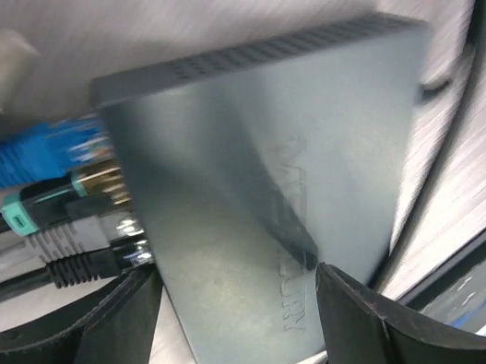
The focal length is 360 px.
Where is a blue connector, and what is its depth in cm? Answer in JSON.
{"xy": [45, 151], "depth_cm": 9.9}
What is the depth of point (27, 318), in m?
0.145
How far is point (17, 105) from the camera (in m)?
0.101
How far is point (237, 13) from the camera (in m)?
0.109
